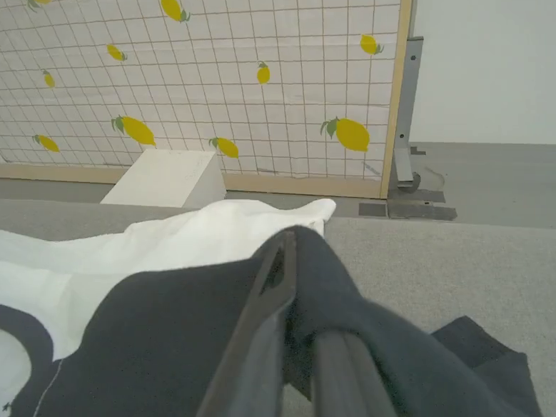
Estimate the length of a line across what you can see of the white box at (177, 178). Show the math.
Actual span ≈ 27.0 cm
Opposite edges: (122, 176), (223, 181)
Span in the image = √((223 - 122)² + (181 - 176)²) = 101 px
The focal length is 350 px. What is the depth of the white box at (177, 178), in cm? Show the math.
Distance = focal length × actual span / span in the image = 350 × 27.0 / 101 = 93.6 cm
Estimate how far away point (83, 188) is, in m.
1.179
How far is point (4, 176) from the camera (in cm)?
124.7
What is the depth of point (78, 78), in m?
0.907
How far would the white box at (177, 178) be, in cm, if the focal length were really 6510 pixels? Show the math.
Distance = focal length × actual span / span in the image = 6510 × 27.0 / 101 = 1740.3 cm
